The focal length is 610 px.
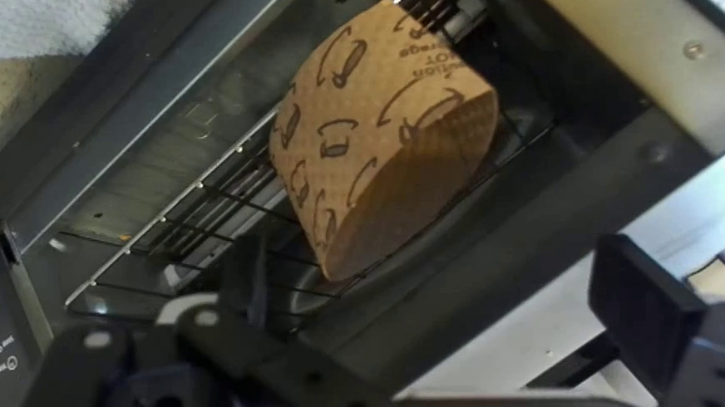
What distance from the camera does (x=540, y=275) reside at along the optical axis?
19.9 centimetres

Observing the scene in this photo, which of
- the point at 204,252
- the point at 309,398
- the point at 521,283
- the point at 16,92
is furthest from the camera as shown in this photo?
the point at 204,252

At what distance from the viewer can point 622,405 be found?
9.9cm

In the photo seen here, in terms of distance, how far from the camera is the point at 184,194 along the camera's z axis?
26.5 cm

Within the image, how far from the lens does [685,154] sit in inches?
7.41

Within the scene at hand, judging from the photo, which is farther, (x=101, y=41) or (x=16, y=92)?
(x=16, y=92)

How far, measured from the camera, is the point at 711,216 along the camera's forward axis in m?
0.23

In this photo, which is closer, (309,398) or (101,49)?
(309,398)

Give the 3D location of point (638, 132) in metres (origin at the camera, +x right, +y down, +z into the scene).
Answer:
(0.086, -0.023, 0.197)

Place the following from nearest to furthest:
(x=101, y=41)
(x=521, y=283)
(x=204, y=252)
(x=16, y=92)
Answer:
(x=521, y=283) < (x=101, y=41) < (x=16, y=92) < (x=204, y=252)

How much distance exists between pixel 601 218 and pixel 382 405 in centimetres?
13.2

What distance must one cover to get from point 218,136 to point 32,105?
0.10m

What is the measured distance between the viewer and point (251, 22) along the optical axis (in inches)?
10.40

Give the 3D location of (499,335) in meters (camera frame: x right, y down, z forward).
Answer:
(0.046, 0.045, 0.213)

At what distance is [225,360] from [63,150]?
22.5 cm

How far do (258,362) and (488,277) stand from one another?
0.415 feet

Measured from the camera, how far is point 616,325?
15.6 centimetres

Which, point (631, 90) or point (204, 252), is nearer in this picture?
point (631, 90)

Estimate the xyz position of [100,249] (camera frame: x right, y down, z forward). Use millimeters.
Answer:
(-154, 27, 349)

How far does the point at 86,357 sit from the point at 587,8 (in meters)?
0.18

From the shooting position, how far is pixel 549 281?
0.20 m

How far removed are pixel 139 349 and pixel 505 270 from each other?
0.13 m

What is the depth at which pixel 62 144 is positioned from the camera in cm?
28.0
